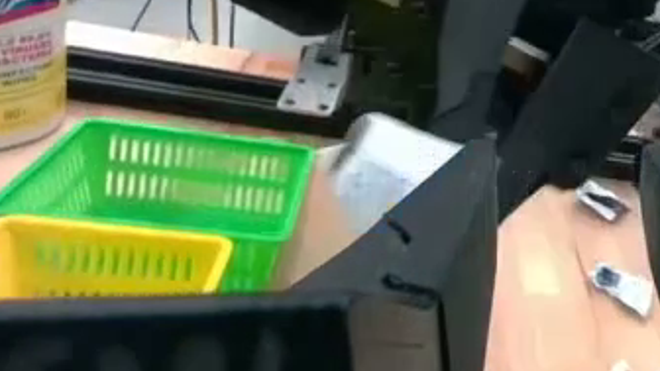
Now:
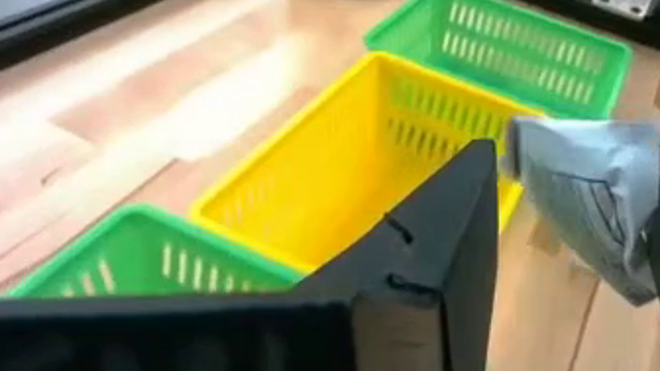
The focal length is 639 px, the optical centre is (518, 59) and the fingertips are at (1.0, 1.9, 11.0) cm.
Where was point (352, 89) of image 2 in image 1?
out of view
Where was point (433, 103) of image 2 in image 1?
[89, 259]
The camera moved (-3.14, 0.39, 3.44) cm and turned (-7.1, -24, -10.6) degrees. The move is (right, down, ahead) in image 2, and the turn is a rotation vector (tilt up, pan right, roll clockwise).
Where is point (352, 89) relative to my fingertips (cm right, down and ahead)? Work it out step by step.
In image 1: out of view, so can't triangulate
Estimated depth ≈ 34.5 cm
Right of the camera = (x - centre x) · depth / focal length = (352 - 518) · 34.5 / 639 = -9.0 cm
Down from the camera = (y - centre y) · depth / focal length = (89 - 59) · 34.5 / 639 = 1.6 cm
From the fingertips = (right, down, depth) - fingertips = (-9.0, 1.6, 34.5) - (1.0, 1.9, 11.0) = (-10.0, -0.3, 23.5) cm
Would closing now pinch that exact spot? no
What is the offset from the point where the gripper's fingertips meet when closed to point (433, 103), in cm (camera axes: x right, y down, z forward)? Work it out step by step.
In image 1: (89, 259)
Lens distortion: small, but the point shifts too little to triangulate reliably
Estimated depth ≈ 36.6 cm
Right of the camera = (x - centre x) · depth / focal length = (433 - 518) · 36.6 / 639 = -4.9 cm
Down from the camera = (y - centre y) · depth / focal length = (103 - 59) · 36.6 / 639 = 2.5 cm
From the fingertips = (right, down, depth) - fingertips = (-4.9, 2.5, 36.6) - (1.0, 1.9, 11.0) = (-5.9, 0.6, 25.6) cm
Would closing now pinch that exact spot? no
